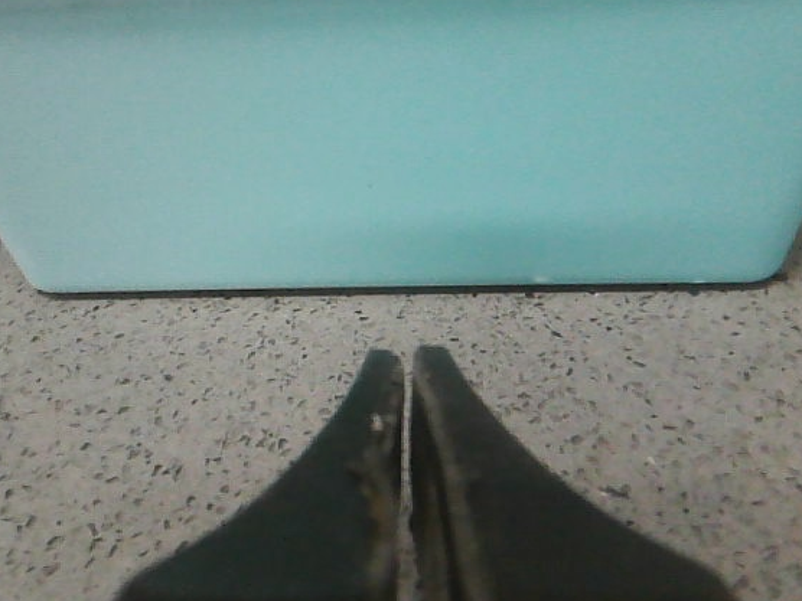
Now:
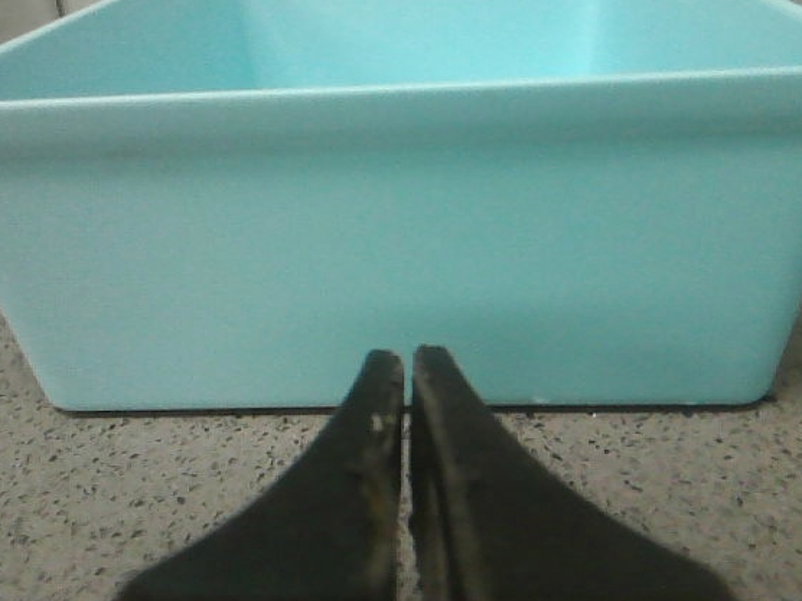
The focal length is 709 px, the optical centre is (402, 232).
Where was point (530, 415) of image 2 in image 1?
[529, 295]
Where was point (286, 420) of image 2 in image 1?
[277, 301]
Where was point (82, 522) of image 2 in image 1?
[68, 400]
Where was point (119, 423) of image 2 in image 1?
[102, 304]
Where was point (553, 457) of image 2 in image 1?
[552, 334]
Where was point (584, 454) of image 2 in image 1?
[585, 331]
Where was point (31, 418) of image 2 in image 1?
[11, 301]
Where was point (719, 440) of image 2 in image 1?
[726, 317]
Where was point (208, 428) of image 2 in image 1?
[196, 309]
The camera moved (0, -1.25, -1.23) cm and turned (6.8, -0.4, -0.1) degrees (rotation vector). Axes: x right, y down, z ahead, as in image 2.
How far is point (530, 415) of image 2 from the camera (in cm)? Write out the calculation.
In image 1: (529, 295)
Lens distortion: small
Without the rotation = (529, 295) rotated by (-6.8, 0.4, 0.1) degrees = (536, 381)
Disparity in y = 381 - 415 = -34 px
Pixels from centre = 381 - 232 = 149 px
Depth = (focal length × move down - pixels from centre × move ahead) / disparity = (709 × (-1.25) - 149 × (-1.23)) / (-34) = (-886.25 - (-183.27)) / (-34) = -702.98 / (-34) = 20.7 cm
